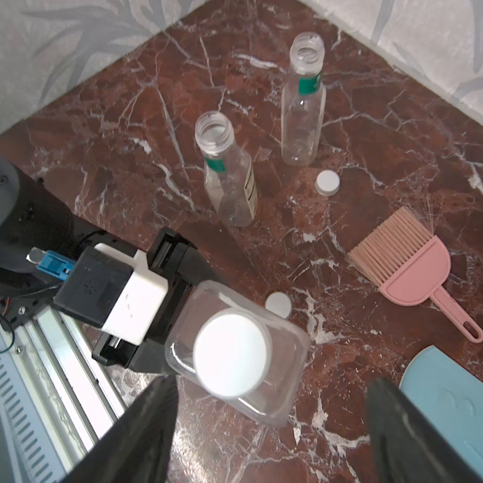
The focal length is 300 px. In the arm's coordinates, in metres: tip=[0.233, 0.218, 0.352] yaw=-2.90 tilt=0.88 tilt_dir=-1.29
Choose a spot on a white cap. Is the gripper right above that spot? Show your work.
White cap: at (232, 342)
Where the gripper would land: (277, 377)
Offset right in the image ≈ -0.021 m
Offset up in the image ≈ 0.014 m
Image right, in the arm's axes = (cos(yaw), sin(yaw)) = (cos(-2.90), sin(-2.90)) = (-0.971, -0.239)
Image up, in the arm's axes = (-sin(yaw), cos(yaw)) = (0.239, -0.971)
Move = offset right · image right + offset up · image up = -0.021 · (-0.971, -0.239) + 0.014 · (0.239, -0.971) = (0.024, -0.009) m
Target = tip + move = (0.233, 0.218) + (0.024, -0.009) = (0.257, 0.209) m
Distance to move = √(0.024² + (-0.009)²) = 0.026 m
Lined up (within 0.02 m)? 0.026 ≥ 0.02, so no
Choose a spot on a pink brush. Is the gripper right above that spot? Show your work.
Pink brush: at (403, 256)
Where the gripper would land: (277, 377)
Offset right in the image ≈ 0.184 m
Offset up in the image ≈ 0.144 m
Image right, in the arm's axes = (cos(yaw), sin(yaw)) = (cos(-2.90), sin(-2.90)) = (-0.971, -0.239)
Image up, in the arm's axes = (-sin(yaw), cos(yaw)) = (0.239, -0.971)
Move = offset right · image right + offset up · image up = 0.184 · (-0.971, -0.239) + 0.144 · (0.239, -0.971) = (-0.144, -0.184) m
Target = tip + move = (0.233, 0.218) + (-0.144, -0.184) = (0.089, 0.034) m
Distance to move = √((-0.144)² + (-0.184)²) = 0.234 m
Lined up (within 0.02 m)? 0.234 ≥ 0.02, so no
